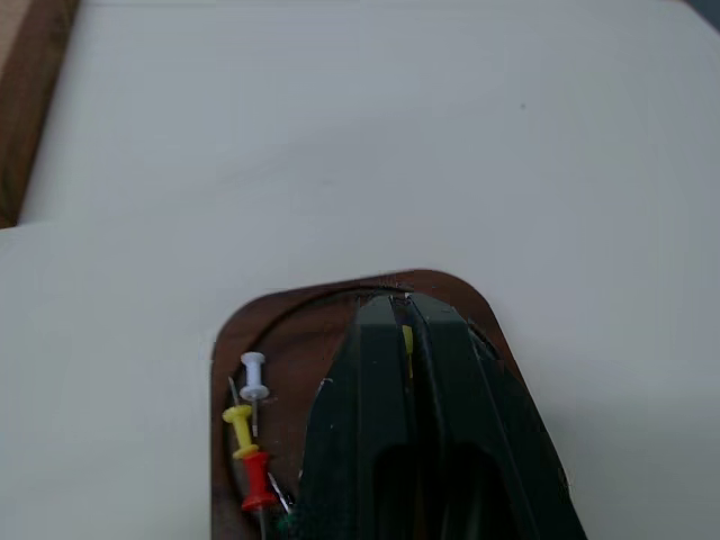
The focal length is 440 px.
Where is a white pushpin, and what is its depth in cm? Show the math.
Pixel: (253, 377)
Opposite edges: (254, 352), (254, 435)
Span in pixels = 435 − 352 = 83 px
Physical span ≈ 2.3 cm
Depth = focal length × physical span / span in pixels = 440 × 2.3 / 83 = 12.2 cm
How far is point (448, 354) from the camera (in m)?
0.068
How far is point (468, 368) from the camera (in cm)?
6.6
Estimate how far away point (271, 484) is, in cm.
11.3
